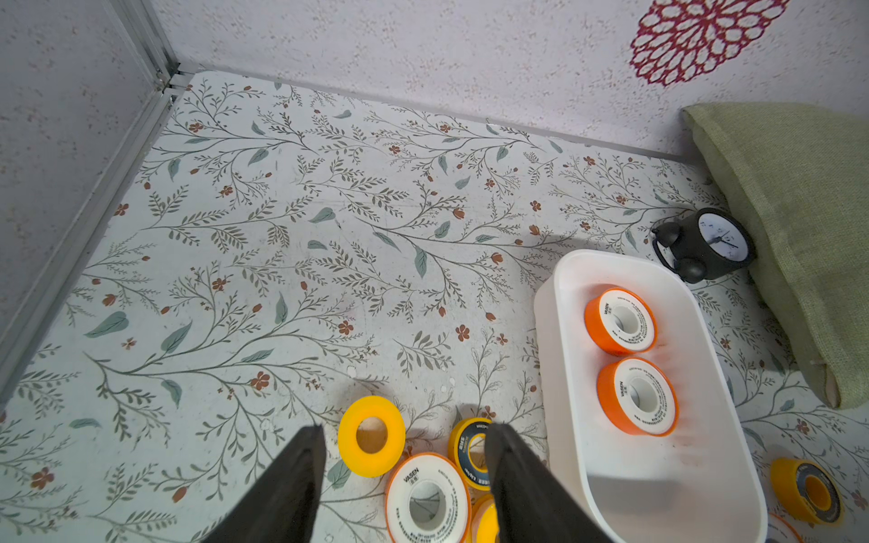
Q: For the fingertips to meet the white storage box at <671, 489>, what sideways, vertical and forward/back shift is required (millimeters)?
A: Right 250 mm, then down 223 mm, then forward 110 mm
